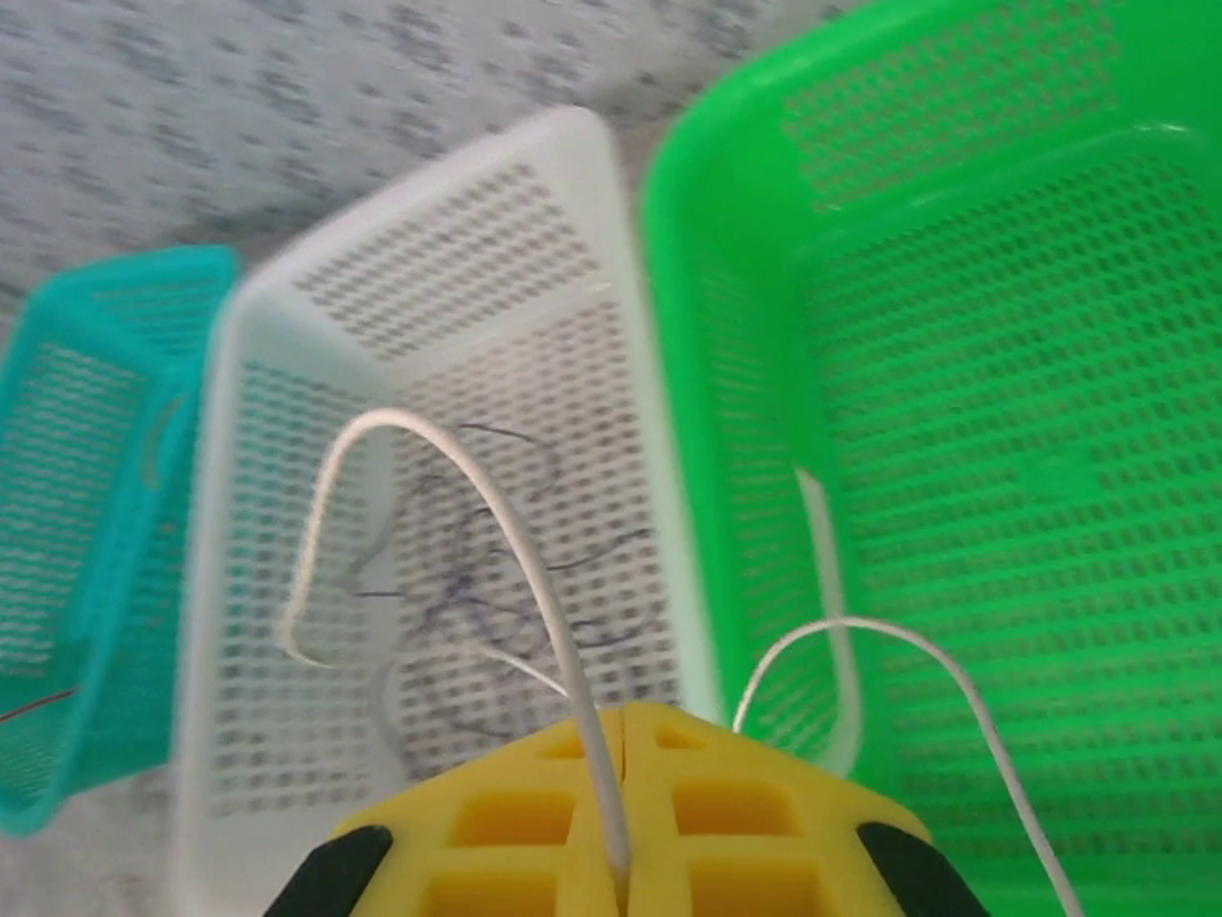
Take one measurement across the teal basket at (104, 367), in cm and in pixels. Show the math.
True span ≈ 36.1 cm
Opposite edges: (46, 820), (129, 257)
Span in the image = √((129 − 46)² + (820 − 257)²) = 569 px
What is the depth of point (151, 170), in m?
0.588
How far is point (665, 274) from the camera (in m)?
0.310
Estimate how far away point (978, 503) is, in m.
0.316
